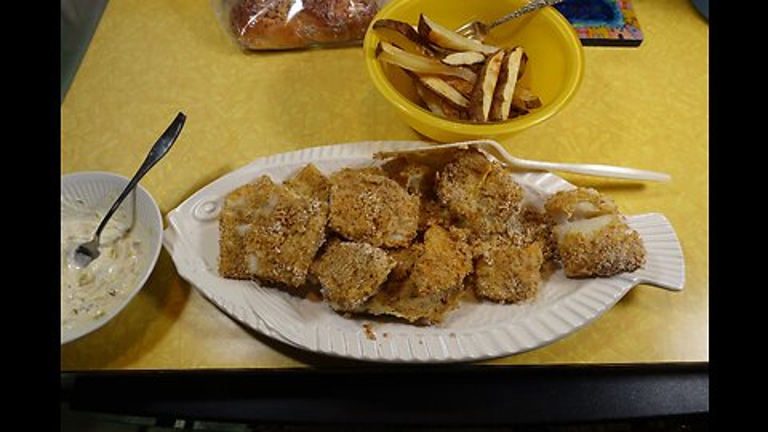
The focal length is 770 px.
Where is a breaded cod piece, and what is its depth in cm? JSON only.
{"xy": [284, 234], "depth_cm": 65.7}
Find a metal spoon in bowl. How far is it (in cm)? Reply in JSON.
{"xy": [144, 167], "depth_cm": 70.0}
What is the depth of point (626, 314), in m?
0.693
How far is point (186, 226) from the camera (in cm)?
68.5
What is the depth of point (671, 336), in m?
0.684
